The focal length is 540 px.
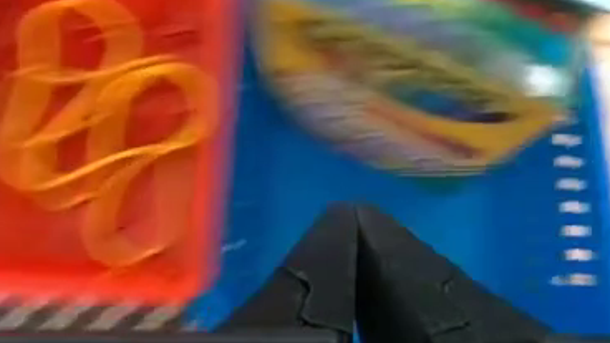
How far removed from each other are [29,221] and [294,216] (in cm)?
9.6

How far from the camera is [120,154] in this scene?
19.3 centimetres

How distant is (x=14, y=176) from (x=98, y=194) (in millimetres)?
32

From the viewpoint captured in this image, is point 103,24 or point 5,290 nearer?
point 5,290

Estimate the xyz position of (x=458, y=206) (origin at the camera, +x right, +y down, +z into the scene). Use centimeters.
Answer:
(6.0, 1.3, 21.0)

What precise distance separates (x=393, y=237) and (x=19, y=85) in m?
0.17

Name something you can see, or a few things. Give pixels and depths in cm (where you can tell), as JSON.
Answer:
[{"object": "blue basket", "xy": [531, 227]}, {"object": "red basket", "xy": [67, 78], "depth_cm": 20.2}]

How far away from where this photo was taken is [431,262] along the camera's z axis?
0.257 ft

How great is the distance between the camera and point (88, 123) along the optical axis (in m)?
0.20

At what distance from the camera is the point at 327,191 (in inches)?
8.32

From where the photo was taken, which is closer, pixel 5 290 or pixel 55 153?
pixel 5 290

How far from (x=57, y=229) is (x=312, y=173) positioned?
0.10 m

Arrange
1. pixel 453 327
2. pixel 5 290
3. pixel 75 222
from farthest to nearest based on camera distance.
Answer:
pixel 75 222, pixel 5 290, pixel 453 327

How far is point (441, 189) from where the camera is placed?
21.2 cm

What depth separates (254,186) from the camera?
20.9 centimetres

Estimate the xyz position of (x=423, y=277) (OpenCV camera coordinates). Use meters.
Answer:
(0.016, 0.014, 0.073)

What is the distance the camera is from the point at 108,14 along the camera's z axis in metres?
0.21

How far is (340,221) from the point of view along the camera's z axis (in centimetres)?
9.6
